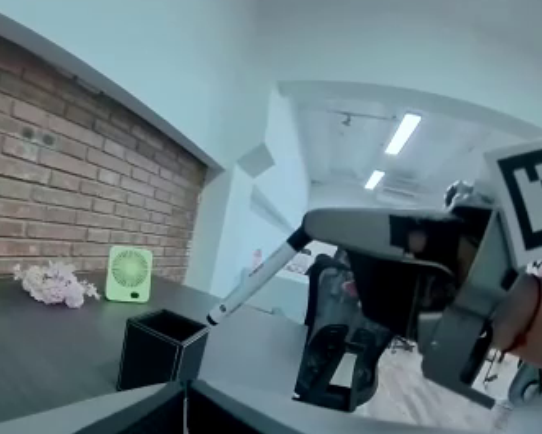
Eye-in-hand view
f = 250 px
distant one of the point at (x=252, y=256), the point at (x=30, y=156) - the point at (x=252, y=256)
the point at (x=341, y=333) depth from viewpoint - 42.2 in
range to the point at (x=45, y=239) - 22.3 in
the point at (x=180, y=249) z distance from camera - 56.3 in
the point at (x=333, y=385) z-depth - 38.7 in
the point at (x=210, y=61) depth value - 48.2 in
direct distance the point at (x=45, y=239)–the point at (x=180, y=249) - 35.1 in
